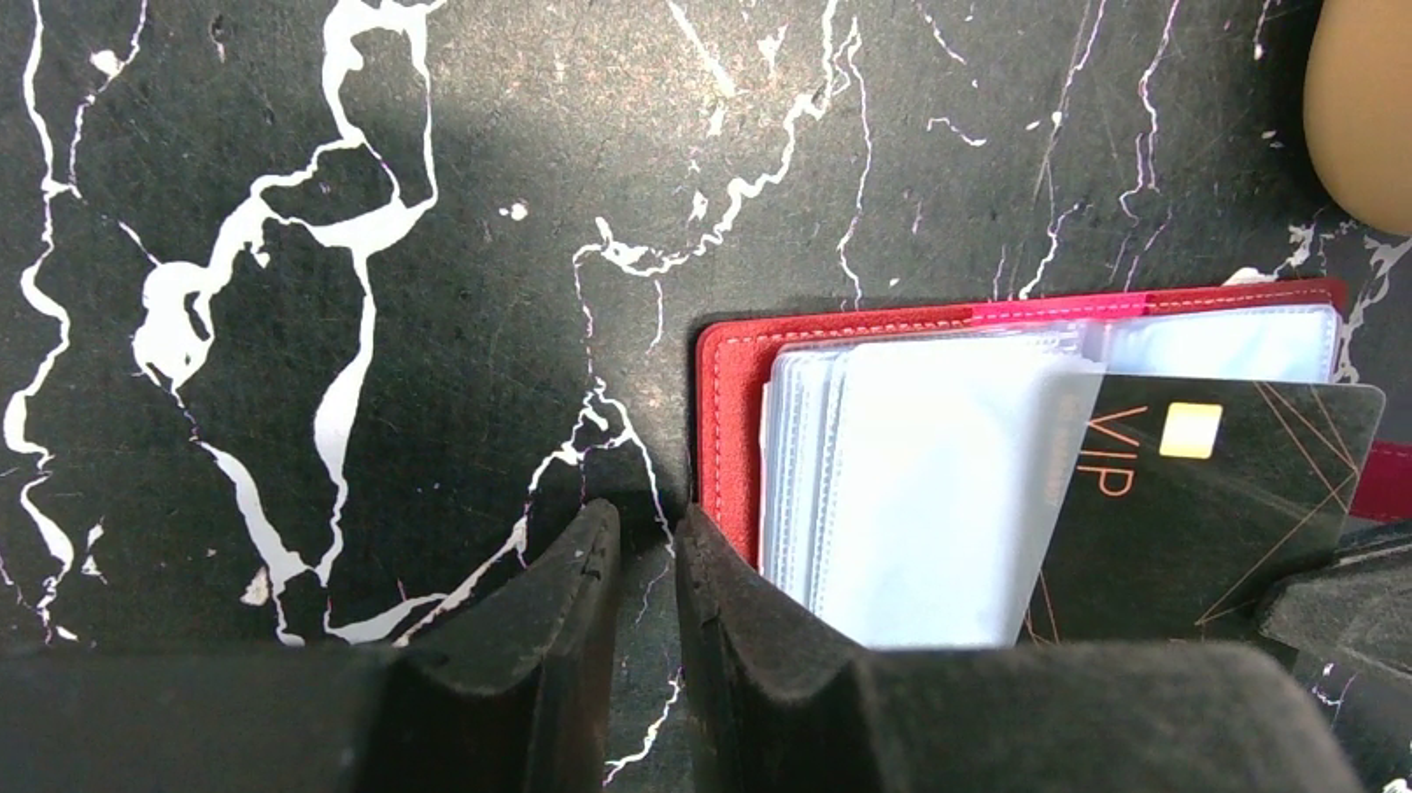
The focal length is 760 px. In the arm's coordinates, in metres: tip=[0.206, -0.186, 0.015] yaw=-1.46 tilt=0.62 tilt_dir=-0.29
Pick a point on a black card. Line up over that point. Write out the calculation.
Black card: pixel (1218, 463)
Where the gripper would land: (640, 512)
Offset right in the picture: about 0.105 m
Offset up in the picture: about 0.012 m
Picture right, in the arm's axes = (cos(yaw), sin(yaw)) = (cos(-1.46), sin(-1.46)) = (0.111, -0.994)
Picture up, in the arm's axes = (-sin(yaw), cos(yaw)) = (0.994, 0.111)
Move = offset right * picture right + offset up * picture up = 0.105 * (0.111, -0.994) + 0.012 * (0.994, 0.111) = (0.024, -0.103) m
Target = tip + move = (0.206, -0.186) + (0.024, -0.103) = (0.230, -0.289) m
Distance to move = sqrt(0.024^2 + (-0.103)^2) = 0.106 m
Already lined up (within 0.02 m)? 0.106 >= 0.02, so no
